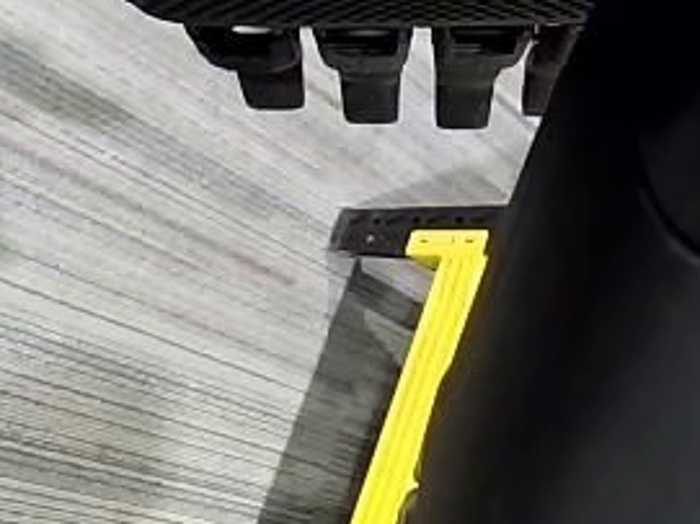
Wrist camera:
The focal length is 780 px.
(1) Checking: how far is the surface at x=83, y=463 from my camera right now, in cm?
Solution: 64.0
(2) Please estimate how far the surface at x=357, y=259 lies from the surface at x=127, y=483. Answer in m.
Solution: 0.277
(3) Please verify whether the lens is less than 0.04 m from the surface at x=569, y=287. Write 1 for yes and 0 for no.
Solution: 0
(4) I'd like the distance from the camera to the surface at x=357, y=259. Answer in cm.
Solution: 77.4
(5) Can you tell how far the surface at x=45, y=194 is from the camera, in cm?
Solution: 60.0
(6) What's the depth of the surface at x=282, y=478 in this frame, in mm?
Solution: 749
